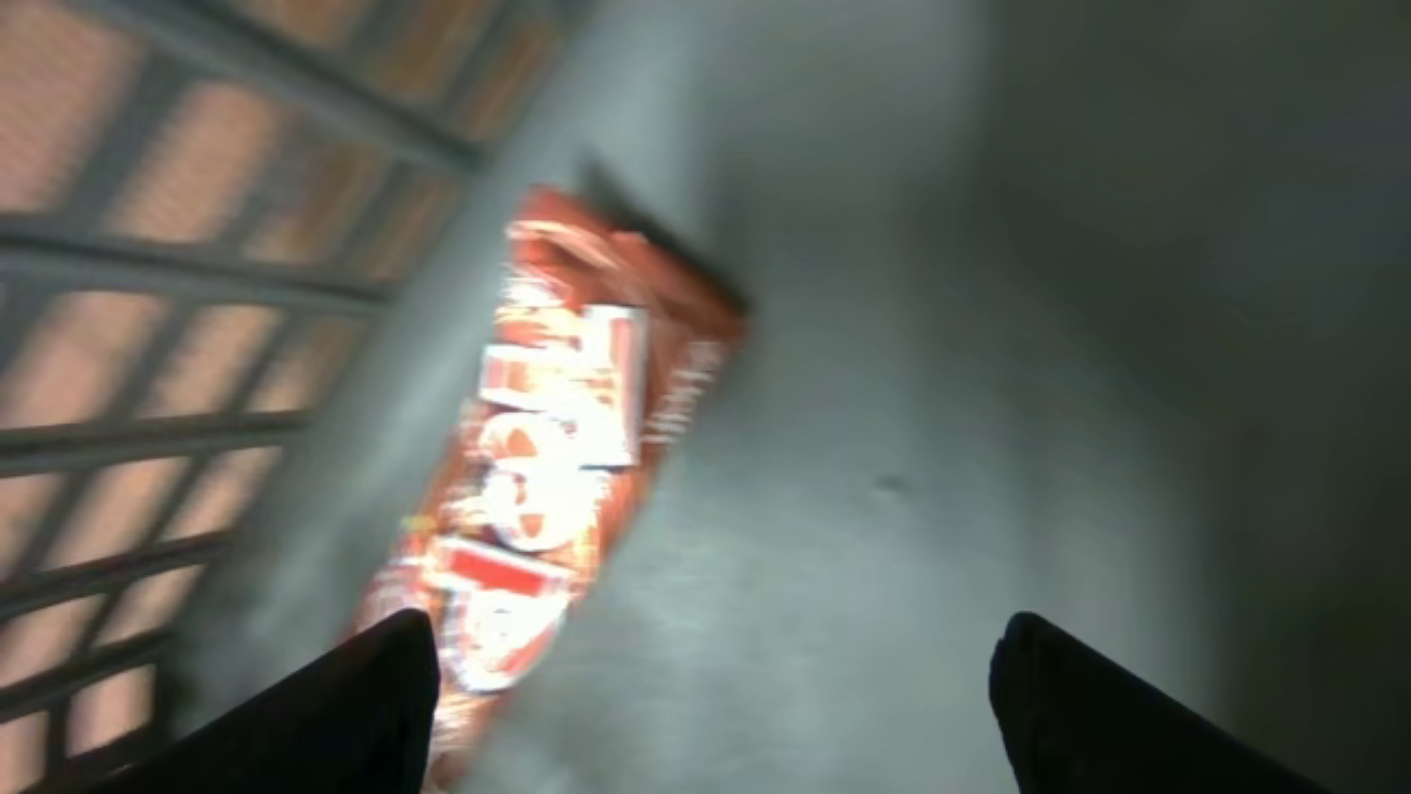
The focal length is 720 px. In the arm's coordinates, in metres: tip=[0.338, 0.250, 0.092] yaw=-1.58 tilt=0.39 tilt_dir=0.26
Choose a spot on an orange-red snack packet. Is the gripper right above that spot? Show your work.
Orange-red snack packet: pixel (563, 442)
Spot straight below the gripper: (742, 518)
Gap right in the image: about -0.035 m
Gap up in the image: about 0.021 m
Image right, in the arm's axes = (cos(yaw), sin(yaw)) = (cos(-1.58), sin(-1.58)) = (-0.009, -1.000)
Image up, in the arm's axes = (-sin(yaw), cos(yaw)) = (1.000, -0.009)
Move = gap right * image right + gap up * image up = -0.035 * (-0.009, -1.000) + 0.021 * (1.000, -0.009) = (0.021, 0.035) m
Goal = tip + move = (0.338, 0.250) + (0.021, 0.035) = (0.359, 0.285) m
Length of the move = sqrt(0.021^2 + 0.035^2) = 0.041 m
Lined up (within 0.02 m)? 0.041 >= 0.02, so no
